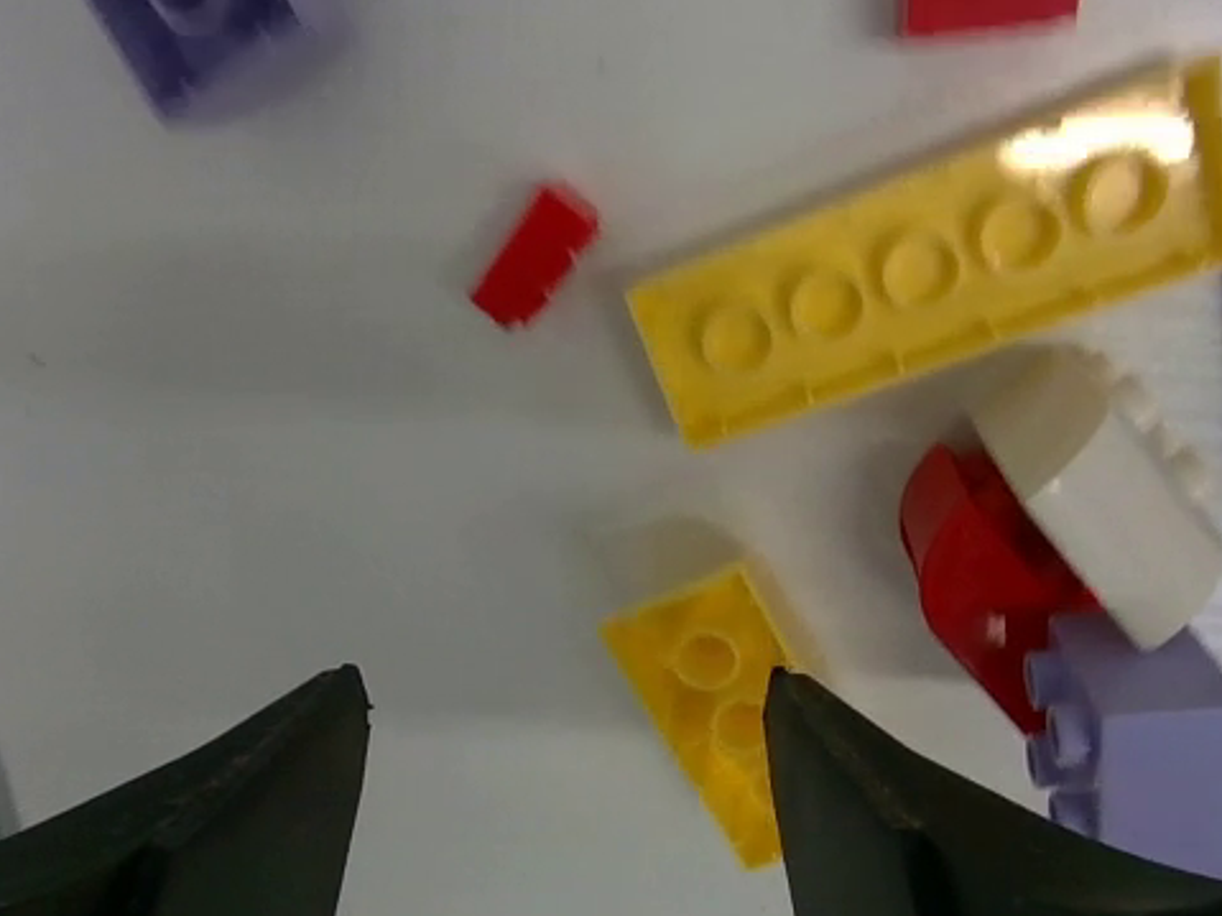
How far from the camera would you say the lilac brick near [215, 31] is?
15.6 centimetres.
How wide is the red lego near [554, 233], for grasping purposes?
1.2 centimetres or so.
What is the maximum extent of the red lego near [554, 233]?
It's 2.5 centimetres long.
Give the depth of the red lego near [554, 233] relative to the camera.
16.7 centimetres, roughly.
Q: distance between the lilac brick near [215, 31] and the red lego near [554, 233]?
roughly 6.1 centimetres
